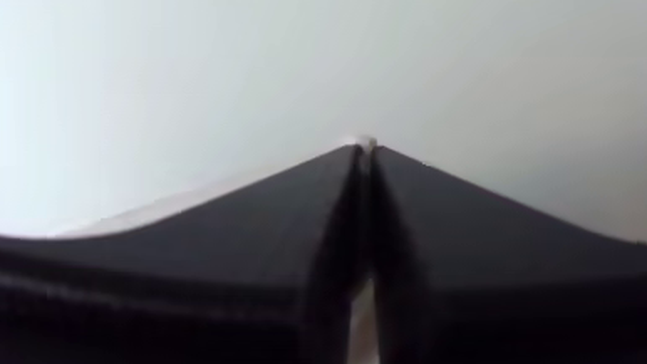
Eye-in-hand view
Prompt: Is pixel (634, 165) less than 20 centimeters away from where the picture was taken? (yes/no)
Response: No

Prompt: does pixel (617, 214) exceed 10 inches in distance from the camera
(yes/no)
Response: Yes

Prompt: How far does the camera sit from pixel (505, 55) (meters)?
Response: About 0.438 meters

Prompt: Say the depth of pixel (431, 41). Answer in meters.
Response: About 0.453 meters

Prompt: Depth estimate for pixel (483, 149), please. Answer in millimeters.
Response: About 481 millimeters

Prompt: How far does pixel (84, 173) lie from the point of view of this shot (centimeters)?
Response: About 69.1 centimeters

